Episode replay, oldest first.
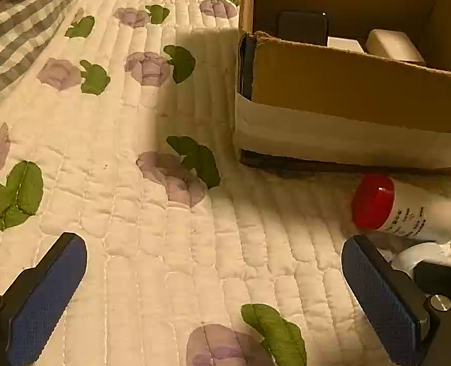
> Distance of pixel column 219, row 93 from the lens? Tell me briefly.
About 25.3 cm.
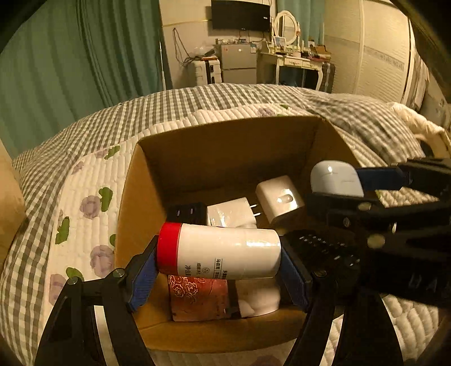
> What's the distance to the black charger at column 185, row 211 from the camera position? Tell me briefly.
Roughly 16.9 cm from the viewpoint.
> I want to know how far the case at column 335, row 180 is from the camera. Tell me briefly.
9.8 cm or so.
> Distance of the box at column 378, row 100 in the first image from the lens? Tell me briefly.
About 15.2 cm from the camera.
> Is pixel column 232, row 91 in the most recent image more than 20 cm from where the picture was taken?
yes
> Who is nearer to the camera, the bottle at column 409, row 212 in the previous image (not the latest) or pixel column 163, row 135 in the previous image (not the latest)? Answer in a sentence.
The bottle at column 409, row 212 in the previous image (not the latest) is closer to the camera.
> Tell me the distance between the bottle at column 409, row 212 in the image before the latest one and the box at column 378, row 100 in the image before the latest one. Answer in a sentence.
It comes to 7.5 cm.
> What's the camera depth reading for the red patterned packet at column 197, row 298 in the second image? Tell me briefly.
Somewhere near 16.2 cm.
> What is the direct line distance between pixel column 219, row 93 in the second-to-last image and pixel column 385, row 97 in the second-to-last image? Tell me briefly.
roughly 14.2 cm
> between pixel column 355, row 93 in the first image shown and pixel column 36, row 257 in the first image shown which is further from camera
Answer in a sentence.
Pixel column 355, row 93 in the first image shown lies farther out.
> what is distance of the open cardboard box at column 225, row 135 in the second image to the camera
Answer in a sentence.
It's 18.0 cm away.
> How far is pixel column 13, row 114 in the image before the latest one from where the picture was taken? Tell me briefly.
Approximately 13.0 cm.
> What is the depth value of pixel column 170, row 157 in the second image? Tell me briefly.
18.9 cm.
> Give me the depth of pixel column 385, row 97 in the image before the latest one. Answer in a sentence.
I'd estimate 14.8 cm.
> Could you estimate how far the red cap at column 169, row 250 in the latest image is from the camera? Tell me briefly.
Approximately 9.3 cm.
